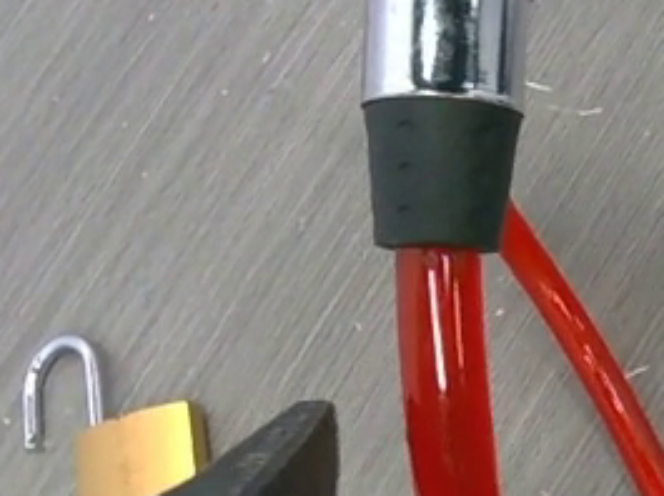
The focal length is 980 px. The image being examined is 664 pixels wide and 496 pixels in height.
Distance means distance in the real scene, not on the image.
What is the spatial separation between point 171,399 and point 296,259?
6.8 cm

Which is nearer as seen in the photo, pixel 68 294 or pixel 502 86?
pixel 502 86

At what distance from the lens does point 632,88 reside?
0.333 metres

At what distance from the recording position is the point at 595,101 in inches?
13.30

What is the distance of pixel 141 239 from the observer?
403 mm

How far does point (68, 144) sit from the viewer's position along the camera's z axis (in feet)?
1.433

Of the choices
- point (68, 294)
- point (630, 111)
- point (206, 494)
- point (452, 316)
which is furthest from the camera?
point (68, 294)

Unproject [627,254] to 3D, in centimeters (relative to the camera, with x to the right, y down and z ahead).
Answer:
(9.7, 0.2, 31.3)

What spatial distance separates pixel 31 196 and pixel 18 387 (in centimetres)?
8.1

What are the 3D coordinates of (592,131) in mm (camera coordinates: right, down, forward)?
(90, -41, 334)

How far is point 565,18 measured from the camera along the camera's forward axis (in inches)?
13.96

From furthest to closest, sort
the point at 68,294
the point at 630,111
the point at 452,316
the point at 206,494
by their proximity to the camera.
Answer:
the point at 68,294 > the point at 630,111 > the point at 452,316 > the point at 206,494

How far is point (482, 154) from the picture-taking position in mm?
143

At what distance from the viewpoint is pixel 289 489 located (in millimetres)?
120

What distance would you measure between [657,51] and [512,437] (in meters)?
0.143

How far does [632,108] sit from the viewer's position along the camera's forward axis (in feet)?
1.085

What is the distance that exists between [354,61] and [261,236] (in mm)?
77

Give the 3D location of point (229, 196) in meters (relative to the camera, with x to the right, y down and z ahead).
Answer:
(-0.038, -0.019, 0.391)

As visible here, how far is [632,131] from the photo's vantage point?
32.8cm

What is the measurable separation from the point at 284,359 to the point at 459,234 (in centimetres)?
22.0

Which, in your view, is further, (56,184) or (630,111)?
(56,184)

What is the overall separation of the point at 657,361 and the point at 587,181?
6.8cm

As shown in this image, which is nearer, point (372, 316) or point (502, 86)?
point (502, 86)
